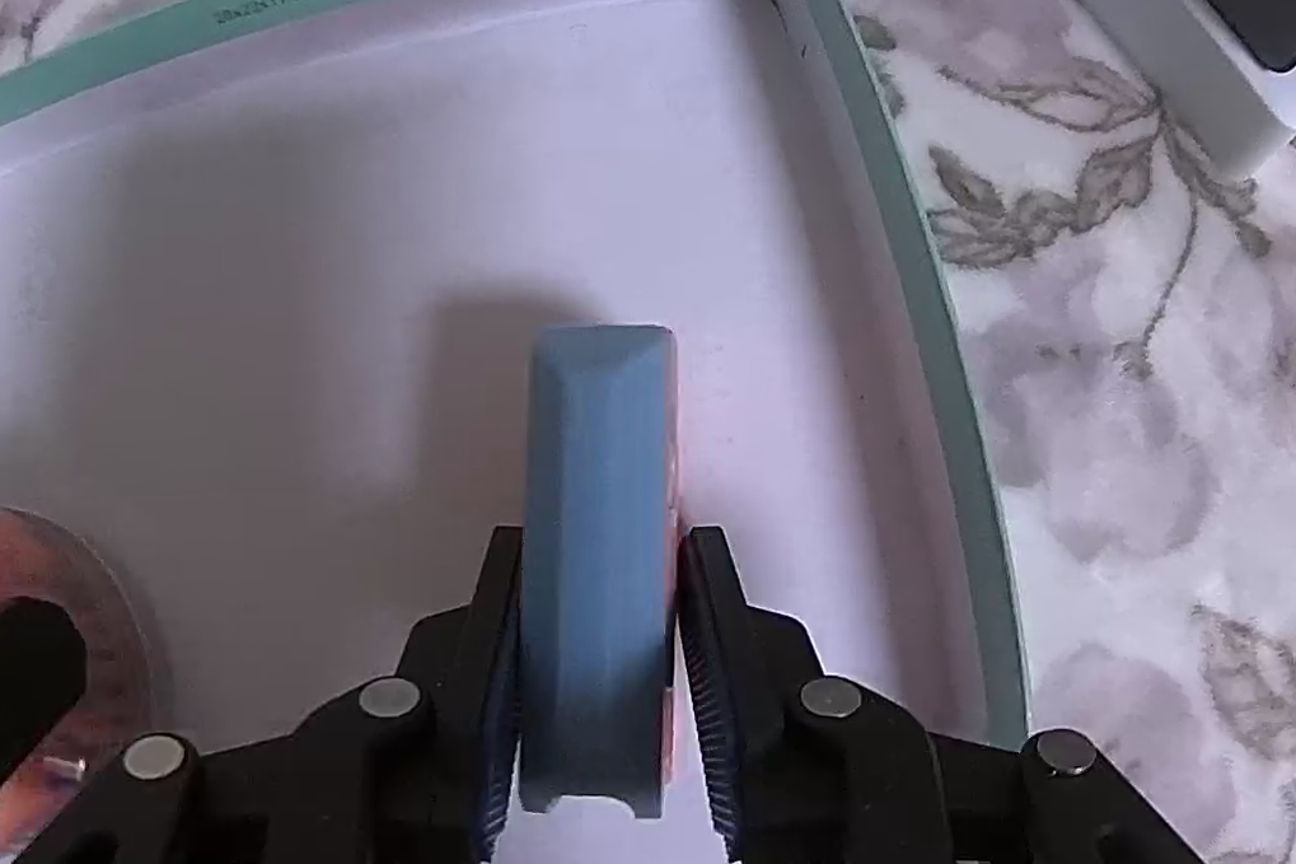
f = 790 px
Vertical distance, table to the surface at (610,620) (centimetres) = 4.3
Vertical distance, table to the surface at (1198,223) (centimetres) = 0.0
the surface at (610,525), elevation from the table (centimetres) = 4.4
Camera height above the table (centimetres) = 14.1
